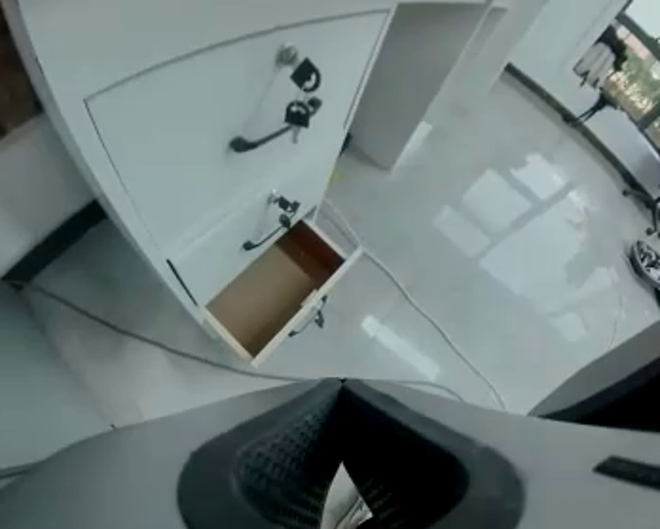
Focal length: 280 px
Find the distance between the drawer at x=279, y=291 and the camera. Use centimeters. 64.9
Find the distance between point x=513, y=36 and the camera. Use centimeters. 106.2
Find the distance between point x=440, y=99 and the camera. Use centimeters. 96.5
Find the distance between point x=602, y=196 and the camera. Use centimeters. 158.4
